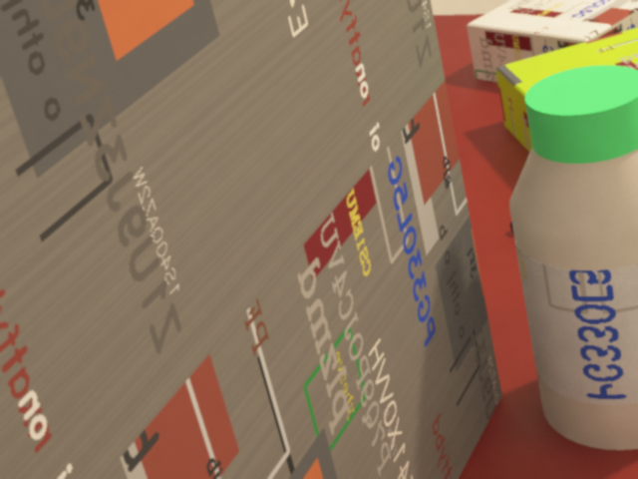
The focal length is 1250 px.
The camera sees the surface at <33, 1> at a depth of 0.184 meters.
The distance from the camera to the surface at <224, 368> is 0.233 meters.
From the viewpoint of this photo, the bottle seen at <582, 251> is 0.308 meters away.
The depth of the surface at <281, 470> is 0.253 meters.
Judging by eye, the surface at <478, 429> is 0.349 meters from the camera.
Between the surface at <533, 63> and the surface at <397, 152>, the nearer to the camera turns out to be the surface at <397, 152>.
